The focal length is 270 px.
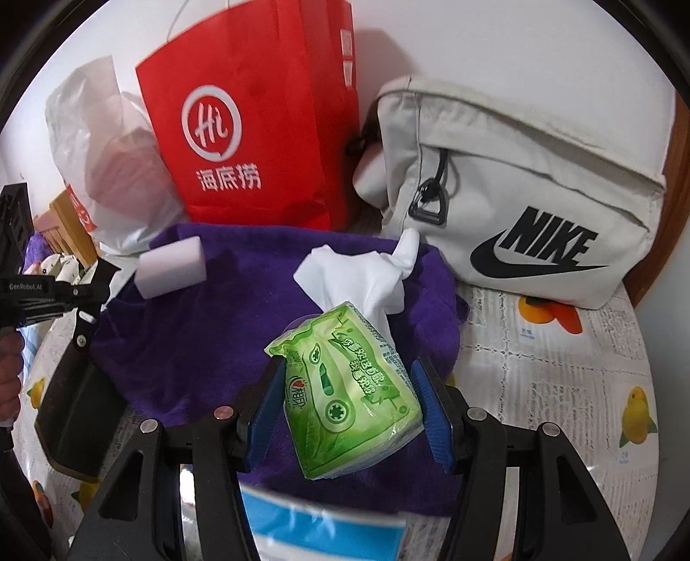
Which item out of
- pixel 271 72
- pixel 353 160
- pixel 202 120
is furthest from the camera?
pixel 353 160

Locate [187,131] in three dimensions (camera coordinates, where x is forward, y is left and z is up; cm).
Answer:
(20.7, 17.6, 17.4)

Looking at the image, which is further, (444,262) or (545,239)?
(444,262)

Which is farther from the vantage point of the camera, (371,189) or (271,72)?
(371,189)

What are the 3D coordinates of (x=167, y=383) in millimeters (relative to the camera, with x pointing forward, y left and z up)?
(183, 160, -79)

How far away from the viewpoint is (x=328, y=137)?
0.21m

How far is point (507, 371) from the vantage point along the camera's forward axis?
0.18 metres

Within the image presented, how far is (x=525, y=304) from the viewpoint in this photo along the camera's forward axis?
0.23 metres

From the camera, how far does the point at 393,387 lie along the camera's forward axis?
0.322 feet

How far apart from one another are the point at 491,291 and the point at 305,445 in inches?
8.82

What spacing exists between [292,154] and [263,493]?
0.25 metres

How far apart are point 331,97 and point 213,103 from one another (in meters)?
0.11

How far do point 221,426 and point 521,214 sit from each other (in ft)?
0.75

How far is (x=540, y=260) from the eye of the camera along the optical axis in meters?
0.18

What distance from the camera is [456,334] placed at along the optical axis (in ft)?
0.58

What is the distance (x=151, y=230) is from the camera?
299 millimetres

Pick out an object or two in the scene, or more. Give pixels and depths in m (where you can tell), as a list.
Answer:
- purple towel (186,345): 0.210 m
- white sponge block (173,268): 0.231 m
- red paper bag (250,121): 0.189 m
- green tissue pack (349,389): 0.102 m
- blue-and-white pack (324,531)
- fruit-print tablecloth (561,389): 0.164 m

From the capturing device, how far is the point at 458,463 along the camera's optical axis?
6.0 cm
